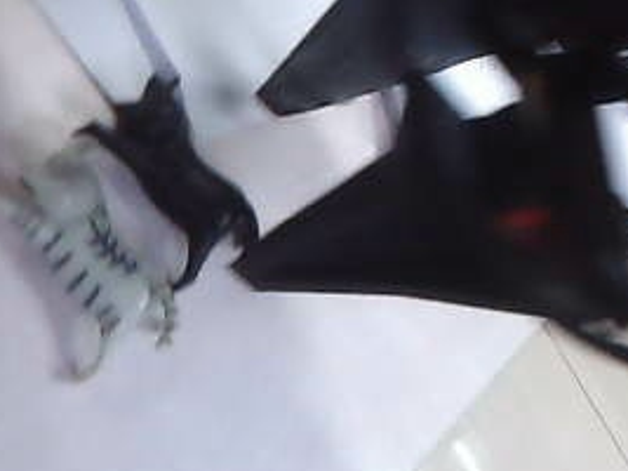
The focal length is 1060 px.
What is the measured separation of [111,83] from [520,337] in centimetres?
17.0

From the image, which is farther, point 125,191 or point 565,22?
point 125,191

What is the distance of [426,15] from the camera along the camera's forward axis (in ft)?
0.926

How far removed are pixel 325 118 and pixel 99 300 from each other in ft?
0.358

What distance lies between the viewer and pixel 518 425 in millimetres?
1443

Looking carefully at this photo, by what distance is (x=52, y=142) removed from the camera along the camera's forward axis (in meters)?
0.280

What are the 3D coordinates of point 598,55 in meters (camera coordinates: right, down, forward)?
(0.058, -0.037, 0.221)

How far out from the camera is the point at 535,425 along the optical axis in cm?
146.4

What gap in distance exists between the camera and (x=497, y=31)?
24.3 cm

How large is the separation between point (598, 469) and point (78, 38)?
4.472ft

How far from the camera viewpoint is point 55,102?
0.931ft

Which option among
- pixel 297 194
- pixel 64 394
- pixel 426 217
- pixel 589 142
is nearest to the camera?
pixel 589 142

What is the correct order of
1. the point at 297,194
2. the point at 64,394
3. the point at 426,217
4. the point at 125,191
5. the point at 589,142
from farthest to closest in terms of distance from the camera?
1. the point at 297,194
2. the point at 125,191
3. the point at 64,394
4. the point at 426,217
5. the point at 589,142

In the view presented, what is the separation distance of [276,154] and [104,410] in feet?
0.334

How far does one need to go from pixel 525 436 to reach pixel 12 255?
49.67 inches

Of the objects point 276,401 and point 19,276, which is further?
point 276,401

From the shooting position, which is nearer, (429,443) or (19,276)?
(19,276)

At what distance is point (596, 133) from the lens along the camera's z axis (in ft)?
0.680

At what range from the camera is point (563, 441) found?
4.886 ft

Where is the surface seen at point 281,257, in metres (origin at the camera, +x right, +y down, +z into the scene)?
(-0.008, 0.005, 0.252)

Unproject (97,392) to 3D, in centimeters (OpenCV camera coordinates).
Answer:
(-5.4, 3.9, 26.8)

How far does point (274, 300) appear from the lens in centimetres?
31.3
